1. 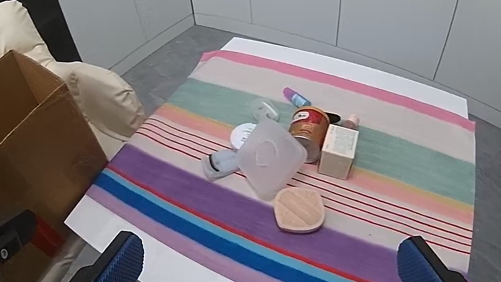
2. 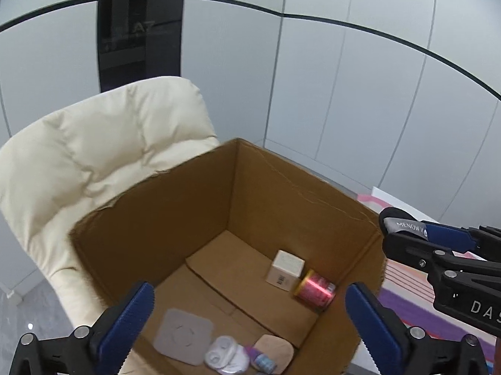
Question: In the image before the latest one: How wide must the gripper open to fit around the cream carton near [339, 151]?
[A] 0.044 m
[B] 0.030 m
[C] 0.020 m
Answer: A

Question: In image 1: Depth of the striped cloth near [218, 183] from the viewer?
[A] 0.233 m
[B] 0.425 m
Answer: B

